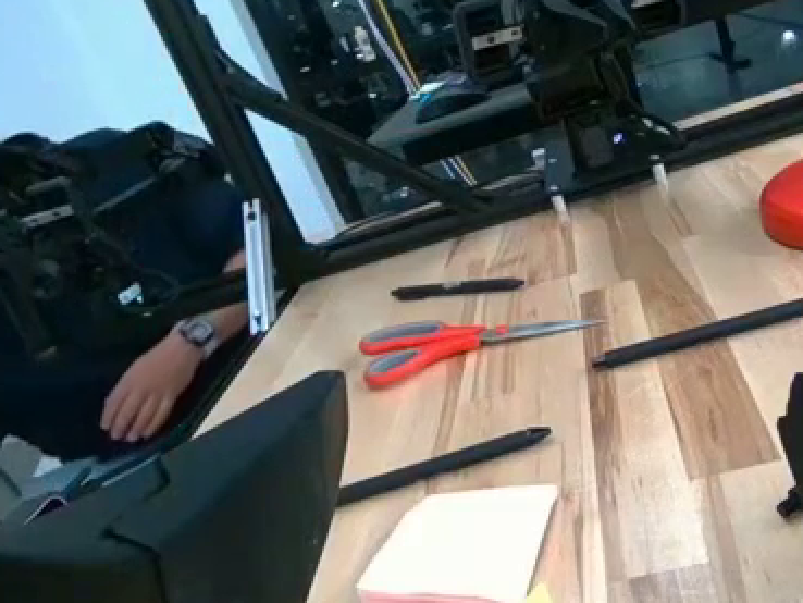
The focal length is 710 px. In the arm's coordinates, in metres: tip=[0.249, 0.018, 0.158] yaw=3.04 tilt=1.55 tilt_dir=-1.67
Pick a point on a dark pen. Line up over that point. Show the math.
Dark pen: at (508, 442)
Where the gripper would land: below the image
Gap right in the image ≈ -0.062 m
Gap up in the image ≈ 0.244 m
Image right, in the arm's axes = (cos(yaw), sin(yaw)) = (cos(3.04), sin(3.04)) = (-0.995, 0.101)
Image up, in the arm's axes = (-sin(yaw), cos(yaw)) = (-0.101, -0.995)
Move = gap right × image right + gap up × image up = -0.062 × (-0.995, 0.101) + 0.244 × (-0.101, -0.995) = (0.037, -0.249) m
Goal = tip + move = (0.249, 0.018) + (0.037, -0.249) = (0.286, -0.231) m
Distance to move = √(0.037² + (-0.249)²) = 0.252 m
Already lined up (within 0.02 m)? 0.252 ≥ 0.02, so no
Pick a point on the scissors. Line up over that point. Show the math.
Scissors: at (412, 345)
Where the gripper would land: below the image
Gap right in the image ≈ -0.136 m
Gap up in the image ≈ 0.393 m
Image right, in the arm's axes = (cos(yaw), sin(yaw)) = (cos(3.04), sin(3.04)) = (-0.995, 0.101)
Image up, in the arm's axes = (-sin(yaw), cos(yaw)) = (-0.101, -0.995)
Move = gap right × image right + gap up × image up = -0.136 × (-0.995, 0.101) + 0.393 × (-0.101, -0.995) = (0.096, -0.405) m
Goal = tip + move = (0.249, 0.018) + (0.096, -0.405) = (0.345, -0.387) m
Distance to move = √(0.096² + (-0.405)²) = 0.416 m
Already lined up (within 0.02 m)? 0.416 ≥ 0.02, so no
